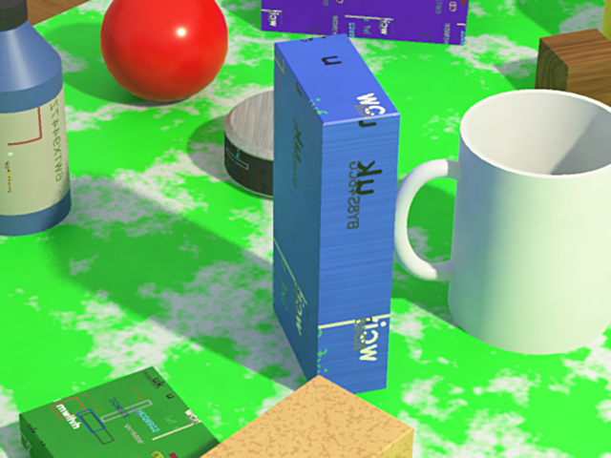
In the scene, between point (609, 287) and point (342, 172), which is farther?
point (609, 287)

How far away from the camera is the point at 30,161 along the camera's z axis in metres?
1.024

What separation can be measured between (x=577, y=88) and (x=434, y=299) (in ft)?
0.738

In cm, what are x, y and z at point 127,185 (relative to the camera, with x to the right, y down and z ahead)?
(-10.9, -2.7, 109.6)

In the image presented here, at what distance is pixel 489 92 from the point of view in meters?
1.200

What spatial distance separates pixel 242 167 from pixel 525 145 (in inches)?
7.24

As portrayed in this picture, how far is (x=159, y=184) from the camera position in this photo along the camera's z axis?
109.8 centimetres

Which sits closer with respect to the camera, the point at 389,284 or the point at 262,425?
the point at 262,425

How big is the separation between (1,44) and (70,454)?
257mm

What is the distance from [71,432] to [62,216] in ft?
0.721

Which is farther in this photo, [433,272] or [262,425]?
[433,272]

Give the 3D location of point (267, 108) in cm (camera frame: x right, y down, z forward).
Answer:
(-2.3, -7.5, 110.7)

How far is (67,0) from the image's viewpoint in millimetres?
2905

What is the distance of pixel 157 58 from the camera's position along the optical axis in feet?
3.722

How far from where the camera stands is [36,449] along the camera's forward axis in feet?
2.873

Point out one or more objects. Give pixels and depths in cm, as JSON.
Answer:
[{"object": "box", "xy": [333, 210], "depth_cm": 86.3}]

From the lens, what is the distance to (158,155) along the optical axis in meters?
1.127

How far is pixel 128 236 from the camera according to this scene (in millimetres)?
1051
